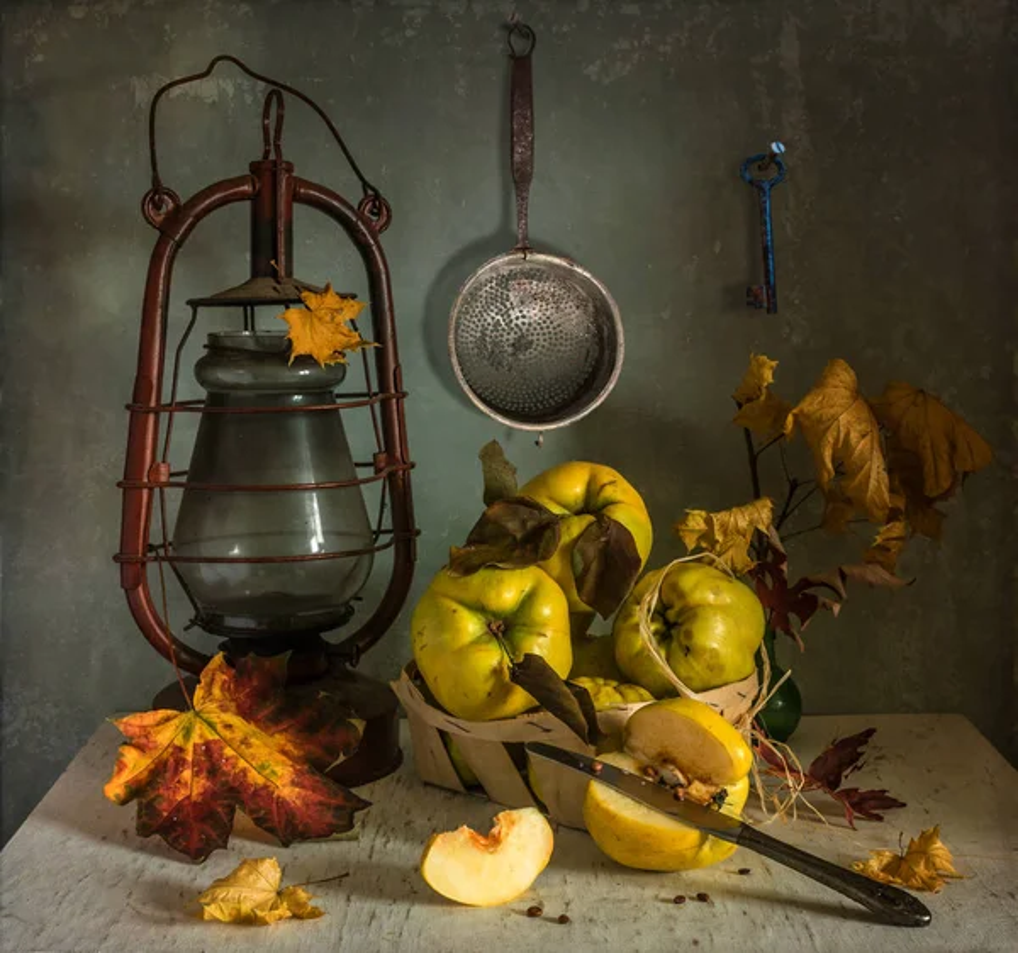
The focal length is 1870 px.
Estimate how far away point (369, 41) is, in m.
1.098
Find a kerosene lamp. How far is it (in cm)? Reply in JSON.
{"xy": [268, 453], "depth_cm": 97.5}
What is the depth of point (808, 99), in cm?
110.4
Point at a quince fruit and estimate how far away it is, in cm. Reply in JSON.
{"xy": [679, 767], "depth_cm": 87.9}
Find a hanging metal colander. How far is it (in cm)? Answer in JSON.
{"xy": [535, 309], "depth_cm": 109.7}
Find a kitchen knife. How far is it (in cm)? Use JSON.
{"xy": [747, 836], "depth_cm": 84.6}
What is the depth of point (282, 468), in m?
0.975
